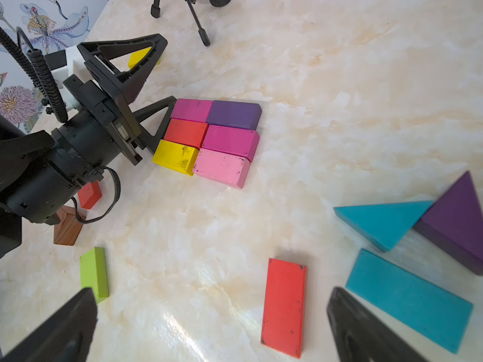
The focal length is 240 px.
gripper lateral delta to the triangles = Right by 116 mm
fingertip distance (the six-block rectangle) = 200 mm
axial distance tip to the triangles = 68 mm
